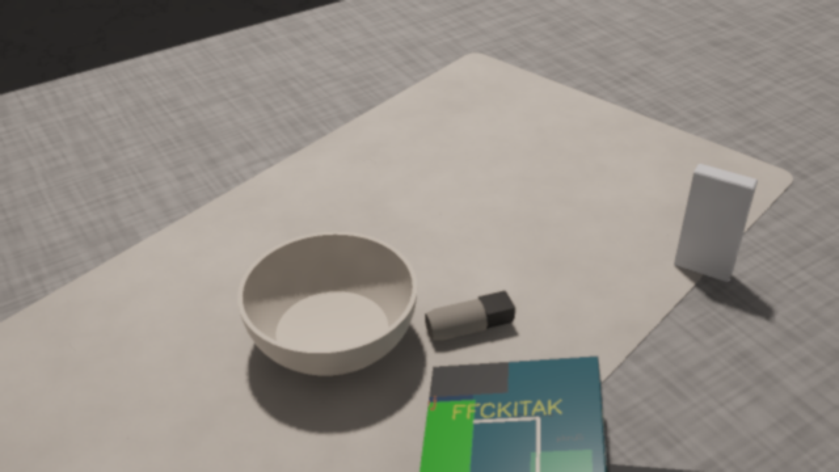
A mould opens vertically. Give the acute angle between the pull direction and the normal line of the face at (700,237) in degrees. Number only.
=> 90
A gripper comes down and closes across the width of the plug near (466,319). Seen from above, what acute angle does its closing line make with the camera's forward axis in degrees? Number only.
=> 18
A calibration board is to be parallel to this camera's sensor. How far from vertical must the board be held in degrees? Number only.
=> 39
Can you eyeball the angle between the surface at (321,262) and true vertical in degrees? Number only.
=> 25
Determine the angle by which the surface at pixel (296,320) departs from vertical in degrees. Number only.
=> 90
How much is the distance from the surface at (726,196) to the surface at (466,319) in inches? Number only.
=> 6
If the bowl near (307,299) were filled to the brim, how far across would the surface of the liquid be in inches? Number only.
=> 3
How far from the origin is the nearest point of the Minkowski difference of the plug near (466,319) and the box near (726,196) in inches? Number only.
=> 4
